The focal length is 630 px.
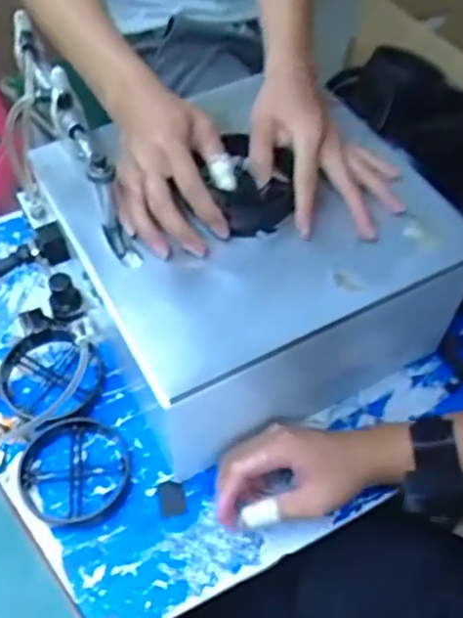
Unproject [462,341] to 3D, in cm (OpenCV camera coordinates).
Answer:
(24.2, 3.5, 66.4)

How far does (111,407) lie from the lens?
62.1 cm

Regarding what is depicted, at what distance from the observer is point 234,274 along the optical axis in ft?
1.700

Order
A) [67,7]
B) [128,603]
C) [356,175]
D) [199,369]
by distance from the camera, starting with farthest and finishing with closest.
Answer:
[67,7]
[356,175]
[128,603]
[199,369]

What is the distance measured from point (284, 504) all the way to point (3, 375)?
319 mm

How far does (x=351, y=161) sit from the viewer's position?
1.894ft

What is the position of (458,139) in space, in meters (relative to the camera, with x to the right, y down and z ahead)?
(0.264, -0.196, 0.753)

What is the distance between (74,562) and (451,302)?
0.409 m

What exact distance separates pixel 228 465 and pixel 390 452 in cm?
13.7

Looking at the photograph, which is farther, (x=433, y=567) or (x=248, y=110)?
(x=248, y=110)

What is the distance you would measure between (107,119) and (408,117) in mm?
339

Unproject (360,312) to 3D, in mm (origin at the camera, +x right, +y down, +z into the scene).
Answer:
(101, 3, 497)

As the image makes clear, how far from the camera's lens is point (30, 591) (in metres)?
0.499

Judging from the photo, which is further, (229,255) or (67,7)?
(67,7)

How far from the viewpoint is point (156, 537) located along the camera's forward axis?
540 mm

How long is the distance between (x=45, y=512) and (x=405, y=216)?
409mm

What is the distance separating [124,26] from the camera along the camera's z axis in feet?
3.097

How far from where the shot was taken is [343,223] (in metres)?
0.550

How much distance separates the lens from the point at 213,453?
606 millimetres

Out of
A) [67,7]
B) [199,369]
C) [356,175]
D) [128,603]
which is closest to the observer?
[199,369]

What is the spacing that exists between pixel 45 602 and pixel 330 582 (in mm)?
236

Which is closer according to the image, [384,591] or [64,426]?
[384,591]

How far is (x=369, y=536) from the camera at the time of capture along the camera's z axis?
55.2 centimetres
